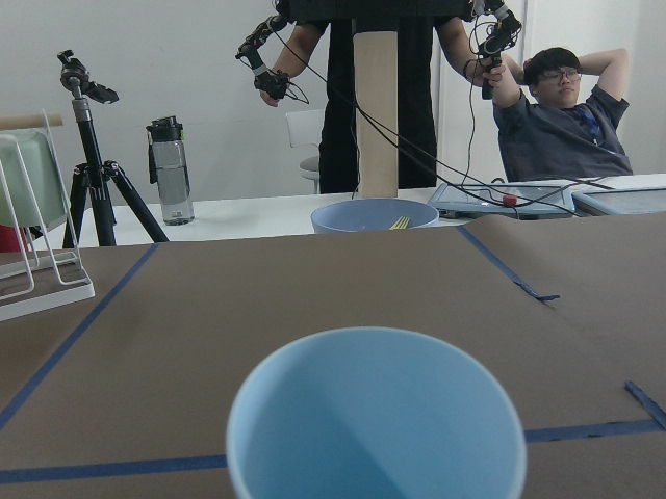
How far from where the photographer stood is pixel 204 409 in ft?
1.025

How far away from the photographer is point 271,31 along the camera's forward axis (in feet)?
4.192

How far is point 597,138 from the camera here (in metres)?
1.754

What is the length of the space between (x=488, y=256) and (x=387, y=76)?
0.745m

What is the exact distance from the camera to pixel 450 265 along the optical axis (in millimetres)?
519

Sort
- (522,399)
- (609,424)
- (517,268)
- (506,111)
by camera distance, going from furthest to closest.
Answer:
1. (506,111)
2. (517,268)
3. (522,399)
4. (609,424)

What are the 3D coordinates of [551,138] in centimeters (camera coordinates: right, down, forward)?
(79.9, -41.8, 177.9)

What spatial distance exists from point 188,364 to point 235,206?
2.970ft

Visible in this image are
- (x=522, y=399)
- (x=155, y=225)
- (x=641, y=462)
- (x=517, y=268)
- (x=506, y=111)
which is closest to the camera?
(x=641, y=462)

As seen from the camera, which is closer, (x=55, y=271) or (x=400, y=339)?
(x=400, y=339)

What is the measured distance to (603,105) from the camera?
1.856m

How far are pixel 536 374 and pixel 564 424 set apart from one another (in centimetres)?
5.0

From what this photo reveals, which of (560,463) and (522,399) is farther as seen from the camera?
(522,399)

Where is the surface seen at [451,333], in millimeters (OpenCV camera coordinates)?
(94, 65, 388)

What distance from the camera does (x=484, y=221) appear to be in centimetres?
65.0

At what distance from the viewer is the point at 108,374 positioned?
35.4 cm

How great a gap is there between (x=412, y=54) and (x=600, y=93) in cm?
103.7

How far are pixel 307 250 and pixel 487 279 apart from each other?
0.213 metres

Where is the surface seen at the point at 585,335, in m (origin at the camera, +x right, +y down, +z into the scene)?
(0.195, 0.064, 0.376)

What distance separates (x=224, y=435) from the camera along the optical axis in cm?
28.9

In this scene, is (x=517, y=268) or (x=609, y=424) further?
(x=517, y=268)

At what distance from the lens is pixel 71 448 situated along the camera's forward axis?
283 mm

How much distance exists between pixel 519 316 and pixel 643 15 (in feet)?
9.055
